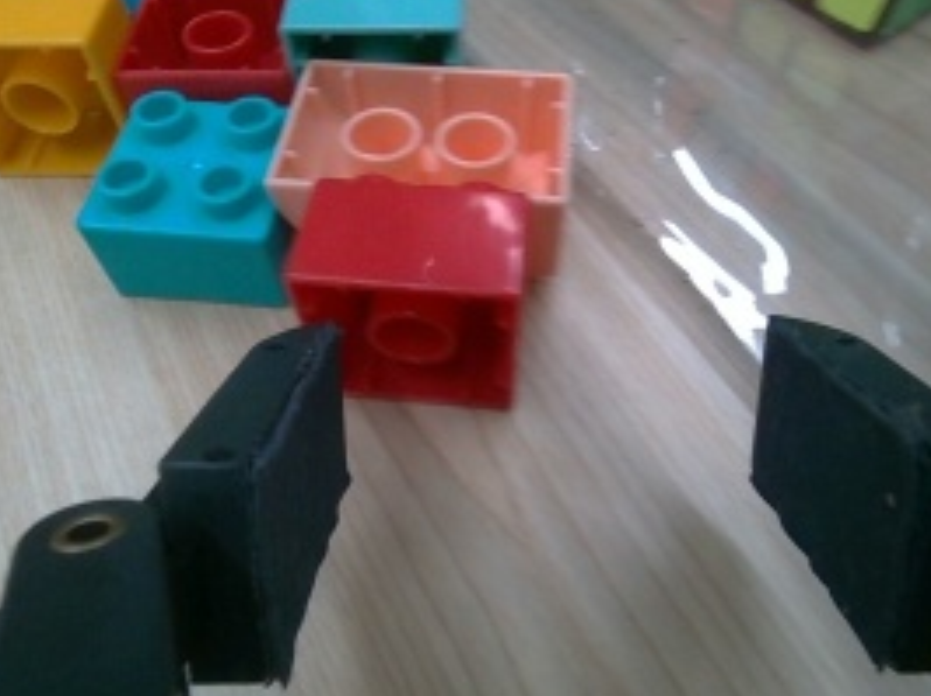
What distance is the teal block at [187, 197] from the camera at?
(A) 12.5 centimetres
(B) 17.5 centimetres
(A)
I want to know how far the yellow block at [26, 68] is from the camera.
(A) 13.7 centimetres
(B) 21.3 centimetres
(A)
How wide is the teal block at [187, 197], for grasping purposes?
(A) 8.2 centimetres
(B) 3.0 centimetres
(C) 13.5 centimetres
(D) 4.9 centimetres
(B)
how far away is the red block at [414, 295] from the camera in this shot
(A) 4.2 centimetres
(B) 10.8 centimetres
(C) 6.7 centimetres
(B)
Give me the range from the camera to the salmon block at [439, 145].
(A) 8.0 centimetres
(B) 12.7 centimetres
(B)
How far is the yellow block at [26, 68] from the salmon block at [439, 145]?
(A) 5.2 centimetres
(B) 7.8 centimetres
(B)
